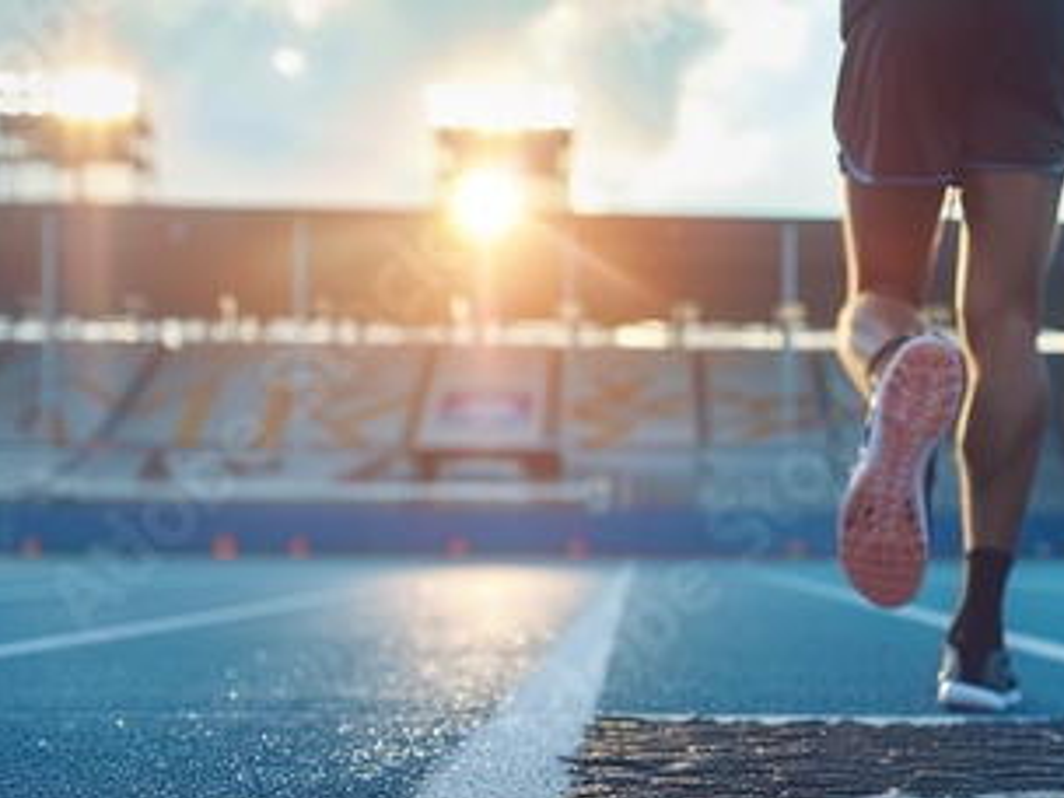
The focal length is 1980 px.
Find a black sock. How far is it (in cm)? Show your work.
Position in the image: (981, 603)
Edges: (971, 659), (992, 551)
Size in the image = sqrt((992 - 971)**2 + (659 - 551)**2) = 110 px
True size ~ 11.4 cm
Depth = focal length * true size / size in the image = 1980 * 11.4 / 110 = 205.2 cm
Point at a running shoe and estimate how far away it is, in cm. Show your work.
Position in the image: (897, 470)
Edges: (873, 603), (929, 334)
Size in the image = sqrt((929 - 873)**2 + (603 - 334)**2) = 275 px
True size ~ 28.5 cm
Depth = focal length * true size / size in the image = 1980 * 28.5 / 275 = 205.2 cm
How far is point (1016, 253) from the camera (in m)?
2.073
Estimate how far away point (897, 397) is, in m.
2.042
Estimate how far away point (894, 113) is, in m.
2.063
